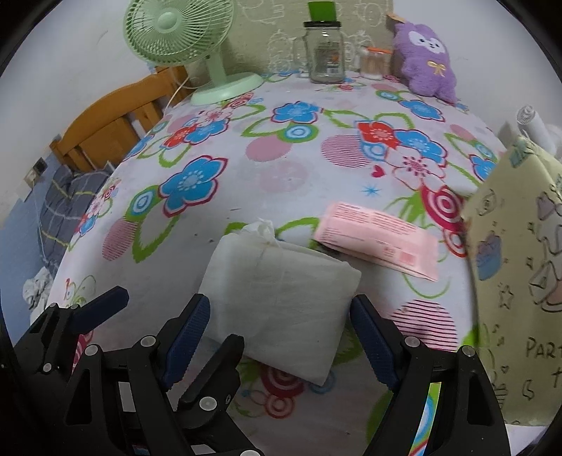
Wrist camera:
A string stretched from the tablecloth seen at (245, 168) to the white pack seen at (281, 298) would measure 15 centimetres.
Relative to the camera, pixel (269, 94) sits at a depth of 34 centimetres.
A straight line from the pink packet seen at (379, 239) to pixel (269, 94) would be 35 centimetres long.
